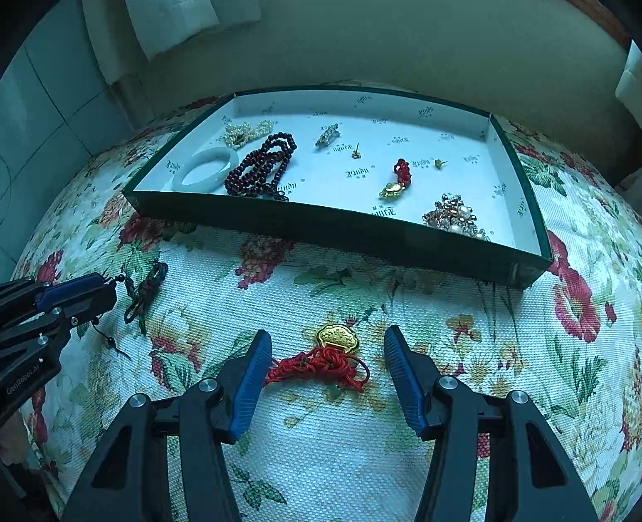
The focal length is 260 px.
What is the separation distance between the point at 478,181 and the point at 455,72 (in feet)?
1.177

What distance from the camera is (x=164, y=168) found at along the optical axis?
0.725ft

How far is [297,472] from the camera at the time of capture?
8.9 cm

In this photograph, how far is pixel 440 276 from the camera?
0.142 meters

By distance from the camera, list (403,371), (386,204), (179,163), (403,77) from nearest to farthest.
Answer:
(403,371), (386,204), (179,163), (403,77)

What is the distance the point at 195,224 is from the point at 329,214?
0.392ft

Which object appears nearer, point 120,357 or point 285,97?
point 120,357

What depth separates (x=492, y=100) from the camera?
1.170 ft

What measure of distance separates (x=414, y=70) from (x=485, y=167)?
333 millimetres

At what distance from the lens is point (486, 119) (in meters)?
0.212

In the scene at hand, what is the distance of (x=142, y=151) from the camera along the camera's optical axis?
30.8 centimetres

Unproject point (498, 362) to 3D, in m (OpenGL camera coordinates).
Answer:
(0.098, -0.055, -0.107)

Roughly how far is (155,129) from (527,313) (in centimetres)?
65.0

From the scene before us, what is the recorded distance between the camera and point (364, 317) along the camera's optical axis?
5.21 inches

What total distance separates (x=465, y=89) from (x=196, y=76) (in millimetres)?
613

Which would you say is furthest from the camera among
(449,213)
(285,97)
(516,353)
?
(285,97)

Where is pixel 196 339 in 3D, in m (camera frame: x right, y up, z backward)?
(-0.074, -0.046, -0.133)

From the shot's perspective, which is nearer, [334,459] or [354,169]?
[334,459]

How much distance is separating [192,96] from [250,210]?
0.596 m

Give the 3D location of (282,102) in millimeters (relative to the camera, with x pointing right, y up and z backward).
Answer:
(-51, 206, -282)

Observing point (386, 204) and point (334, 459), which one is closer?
point (334, 459)

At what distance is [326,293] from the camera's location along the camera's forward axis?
0.143 meters

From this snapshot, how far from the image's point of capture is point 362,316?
0.133 meters
